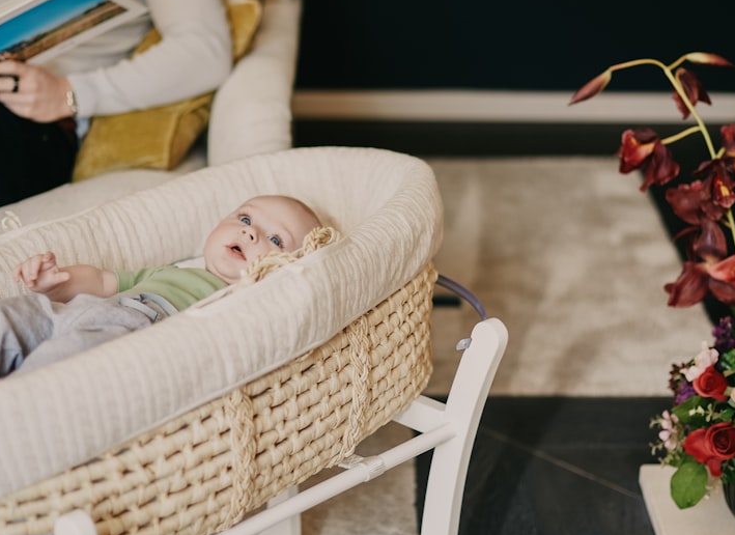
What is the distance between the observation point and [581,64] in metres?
3.09

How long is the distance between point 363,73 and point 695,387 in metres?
1.83

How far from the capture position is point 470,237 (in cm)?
248

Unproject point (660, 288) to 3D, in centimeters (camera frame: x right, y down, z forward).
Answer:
(60, 4, 229)

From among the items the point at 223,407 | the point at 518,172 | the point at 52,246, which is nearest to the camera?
the point at 223,407

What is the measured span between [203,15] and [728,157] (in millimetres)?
875

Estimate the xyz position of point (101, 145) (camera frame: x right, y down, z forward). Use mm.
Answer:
(-422, -193, 1745)

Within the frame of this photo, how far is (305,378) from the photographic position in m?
1.12

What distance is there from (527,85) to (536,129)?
14 centimetres

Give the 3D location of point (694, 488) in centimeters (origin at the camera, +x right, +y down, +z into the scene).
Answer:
(44, 30, 151)

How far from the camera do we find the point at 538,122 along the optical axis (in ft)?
10.2

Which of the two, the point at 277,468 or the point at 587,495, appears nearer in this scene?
the point at 277,468

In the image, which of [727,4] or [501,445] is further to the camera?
[727,4]

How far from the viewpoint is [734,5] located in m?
3.03

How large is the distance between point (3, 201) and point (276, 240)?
1.81 ft

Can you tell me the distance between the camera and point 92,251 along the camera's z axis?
4.25 ft

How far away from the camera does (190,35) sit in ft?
5.82

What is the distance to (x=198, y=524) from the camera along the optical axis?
105 centimetres

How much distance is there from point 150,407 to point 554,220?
1745 millimetres

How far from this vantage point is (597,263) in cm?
240

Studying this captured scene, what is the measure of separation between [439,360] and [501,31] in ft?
4.36

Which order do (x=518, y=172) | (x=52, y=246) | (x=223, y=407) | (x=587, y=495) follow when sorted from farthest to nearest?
(x=518, y=172) → (x=587, y=495) → (x=52, y=246) → (x=223, y=407)

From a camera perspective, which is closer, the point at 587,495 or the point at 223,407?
the point at 223,407
